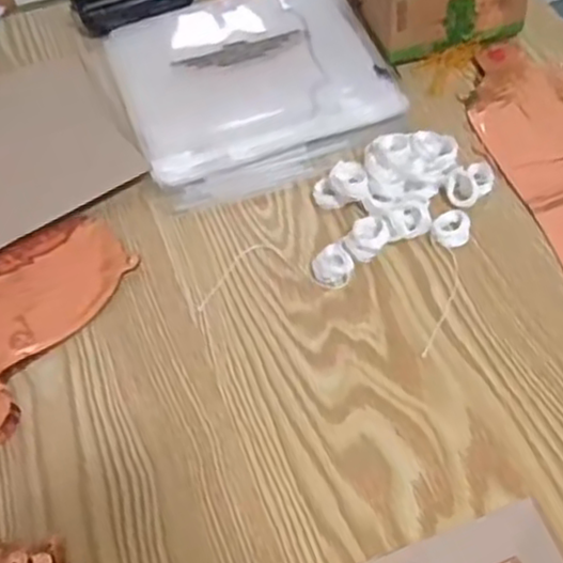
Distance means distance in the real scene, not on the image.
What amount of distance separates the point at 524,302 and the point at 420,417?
0.366ft

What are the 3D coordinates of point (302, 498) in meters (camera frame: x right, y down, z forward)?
(0.012, 0.121, 0.409)

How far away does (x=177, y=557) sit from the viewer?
39.8 cm

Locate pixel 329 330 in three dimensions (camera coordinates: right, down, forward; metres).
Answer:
(0.031, 0.032, 0.480)

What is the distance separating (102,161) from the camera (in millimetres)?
597

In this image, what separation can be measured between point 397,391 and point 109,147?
1.018ft

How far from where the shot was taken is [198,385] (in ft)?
1.53

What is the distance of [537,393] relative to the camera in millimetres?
430

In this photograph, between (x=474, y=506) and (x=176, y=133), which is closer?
(x=474, y=506)

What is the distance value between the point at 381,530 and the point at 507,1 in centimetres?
46.1

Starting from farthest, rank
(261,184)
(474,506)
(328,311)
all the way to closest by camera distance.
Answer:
(261,184)
(328,311)
(474,506)

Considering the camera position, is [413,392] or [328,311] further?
[328,311]

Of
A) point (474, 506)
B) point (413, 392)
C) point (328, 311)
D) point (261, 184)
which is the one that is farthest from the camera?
point (261, 184)

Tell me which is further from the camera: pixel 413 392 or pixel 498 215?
pixel 498 215

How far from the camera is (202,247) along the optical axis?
1.776 feet

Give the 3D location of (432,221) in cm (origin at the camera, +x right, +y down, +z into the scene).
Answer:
(10.6, -4.2, 52.0)

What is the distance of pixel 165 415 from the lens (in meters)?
0.46

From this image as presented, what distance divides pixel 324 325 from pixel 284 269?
5.7cm

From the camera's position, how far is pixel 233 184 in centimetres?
57.3

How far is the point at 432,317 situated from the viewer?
477 millimetres

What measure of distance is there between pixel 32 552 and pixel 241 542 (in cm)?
11.2

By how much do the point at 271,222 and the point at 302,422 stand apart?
6.60 inches

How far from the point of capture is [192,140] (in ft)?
1.97
